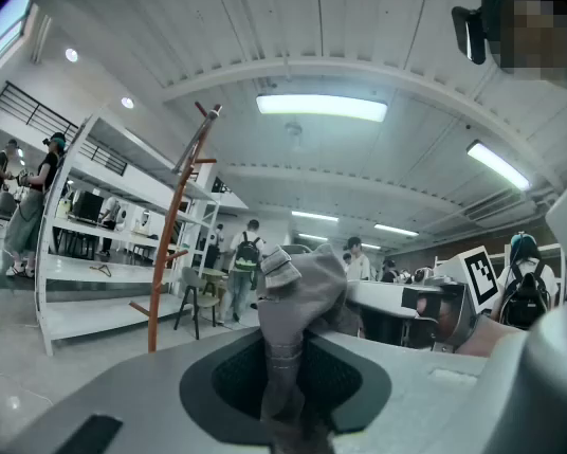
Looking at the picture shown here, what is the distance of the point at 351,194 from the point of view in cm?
335.1

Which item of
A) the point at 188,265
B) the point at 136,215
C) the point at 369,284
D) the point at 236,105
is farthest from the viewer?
the point at 136,215

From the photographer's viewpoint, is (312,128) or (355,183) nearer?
(312,128)

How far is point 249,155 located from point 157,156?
5.914ft

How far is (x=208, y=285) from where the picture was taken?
2095mm

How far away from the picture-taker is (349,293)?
14.9 cm

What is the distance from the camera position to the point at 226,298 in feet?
7.530

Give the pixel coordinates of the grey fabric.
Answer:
(289,342)

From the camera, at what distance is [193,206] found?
2.601m

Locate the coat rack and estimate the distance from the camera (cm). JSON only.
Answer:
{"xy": [168, 228], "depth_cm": 50.7}

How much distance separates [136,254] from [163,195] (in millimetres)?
1916

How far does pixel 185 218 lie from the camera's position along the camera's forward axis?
196.6cm

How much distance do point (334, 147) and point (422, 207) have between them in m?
2.518

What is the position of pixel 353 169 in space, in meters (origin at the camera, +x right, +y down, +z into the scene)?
(1.228, -1.023, 2.642)

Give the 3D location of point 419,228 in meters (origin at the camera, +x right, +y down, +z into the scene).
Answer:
(4.053, -0.058, 3.952)

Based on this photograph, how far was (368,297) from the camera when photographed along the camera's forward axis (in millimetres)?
137

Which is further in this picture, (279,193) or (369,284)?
(279,193)

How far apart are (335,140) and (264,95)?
121.6 centimetres

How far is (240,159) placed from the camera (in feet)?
10.085
